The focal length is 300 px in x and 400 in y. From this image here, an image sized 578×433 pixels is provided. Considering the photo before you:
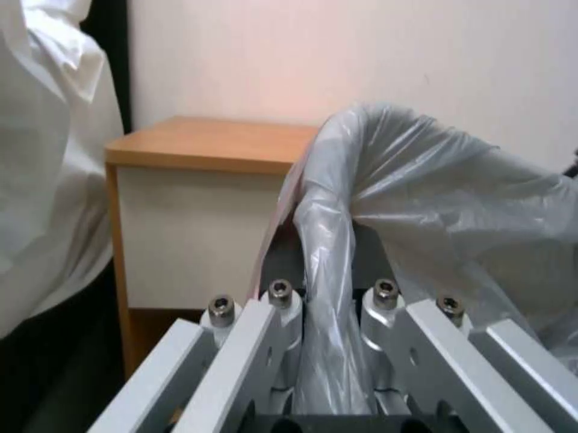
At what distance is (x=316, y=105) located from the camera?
66.5 cm

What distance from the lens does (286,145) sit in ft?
1.392

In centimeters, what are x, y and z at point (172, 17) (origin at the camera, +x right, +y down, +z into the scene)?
(-23.7, -30.5, 59.7)

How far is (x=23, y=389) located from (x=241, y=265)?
26.8cm

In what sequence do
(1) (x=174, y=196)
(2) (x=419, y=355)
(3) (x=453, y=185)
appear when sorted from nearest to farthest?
(2) (x=419, y=355)
(3) (x=453, y=185)
(1) (x=174, y=196)

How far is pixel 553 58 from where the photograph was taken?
68.6 cm

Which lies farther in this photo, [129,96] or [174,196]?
[129,96]

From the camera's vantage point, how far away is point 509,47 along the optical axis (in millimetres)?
672

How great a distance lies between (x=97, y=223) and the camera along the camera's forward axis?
0.439 metres

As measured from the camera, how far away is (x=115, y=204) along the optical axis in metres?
0.349

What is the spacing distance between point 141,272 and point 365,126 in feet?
1.122

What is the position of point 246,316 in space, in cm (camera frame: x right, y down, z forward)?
(-1.2, 2.1, 8.2)

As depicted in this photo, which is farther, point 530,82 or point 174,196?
point 530,82

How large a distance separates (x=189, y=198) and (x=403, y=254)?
26.8 centimetres

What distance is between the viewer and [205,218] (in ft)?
1.179

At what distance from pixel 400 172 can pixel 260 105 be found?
55.5cm

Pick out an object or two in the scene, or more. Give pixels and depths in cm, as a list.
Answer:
- garbage bag [422,199]: 14.6 cm

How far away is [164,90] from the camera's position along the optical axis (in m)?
0.628
